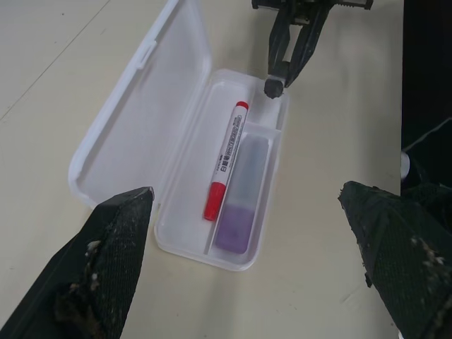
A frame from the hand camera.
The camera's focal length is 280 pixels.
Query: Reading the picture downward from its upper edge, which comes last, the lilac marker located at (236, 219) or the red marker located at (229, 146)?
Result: the lilac marker
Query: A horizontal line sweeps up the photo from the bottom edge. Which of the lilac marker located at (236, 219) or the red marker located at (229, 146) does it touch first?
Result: the lilac marker
